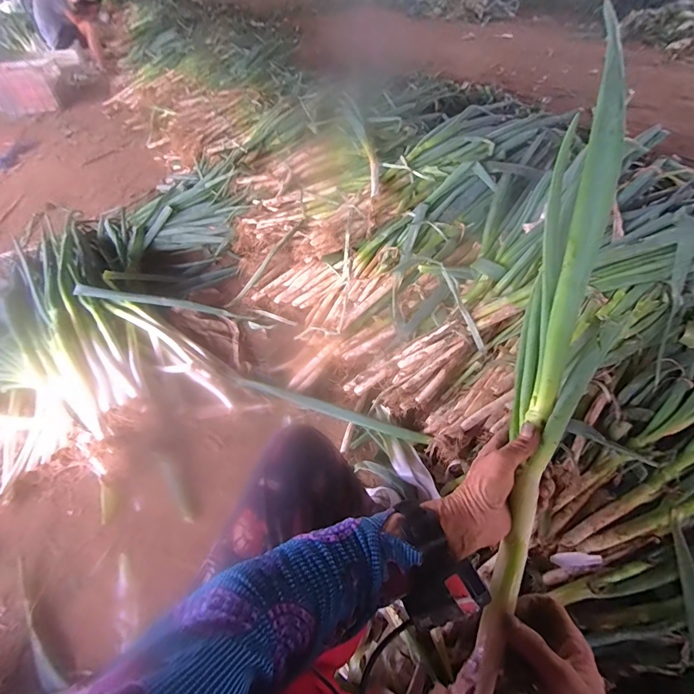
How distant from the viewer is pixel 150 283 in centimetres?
127.1

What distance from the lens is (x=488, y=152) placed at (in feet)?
3.874

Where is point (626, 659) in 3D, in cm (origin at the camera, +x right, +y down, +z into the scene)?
(45.7, 51.1, 62.1)

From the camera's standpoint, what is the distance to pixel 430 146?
1.202m

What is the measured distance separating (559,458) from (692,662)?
341mm

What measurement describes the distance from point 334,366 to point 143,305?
2.064 feet

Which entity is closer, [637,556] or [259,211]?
[637,556]

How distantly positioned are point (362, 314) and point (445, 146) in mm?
610

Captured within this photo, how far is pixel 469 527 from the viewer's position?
35.8cm

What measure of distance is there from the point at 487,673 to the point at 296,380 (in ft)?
2.505

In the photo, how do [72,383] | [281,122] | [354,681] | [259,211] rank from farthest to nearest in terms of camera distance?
[281,122] → [259,211] → [72,383] → [354,681]

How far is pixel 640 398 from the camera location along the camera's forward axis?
32.34 inches

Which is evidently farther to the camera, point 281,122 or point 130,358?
point 281,122

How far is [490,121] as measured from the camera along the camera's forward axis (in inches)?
50.19

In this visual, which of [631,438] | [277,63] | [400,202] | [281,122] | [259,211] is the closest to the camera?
[631,438]

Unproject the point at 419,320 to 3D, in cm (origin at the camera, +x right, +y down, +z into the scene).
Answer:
(19.6, -7.2, 103.0)

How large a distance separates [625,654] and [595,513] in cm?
21.6

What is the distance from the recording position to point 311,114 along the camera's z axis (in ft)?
5.248

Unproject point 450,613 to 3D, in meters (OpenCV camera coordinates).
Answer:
(0.087, 0.225, 0.320)

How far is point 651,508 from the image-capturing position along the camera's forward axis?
73.1 centimetres

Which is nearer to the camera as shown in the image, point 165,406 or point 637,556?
point 637,556

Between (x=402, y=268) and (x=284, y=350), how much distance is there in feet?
1.413

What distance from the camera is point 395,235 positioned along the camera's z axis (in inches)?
43.39
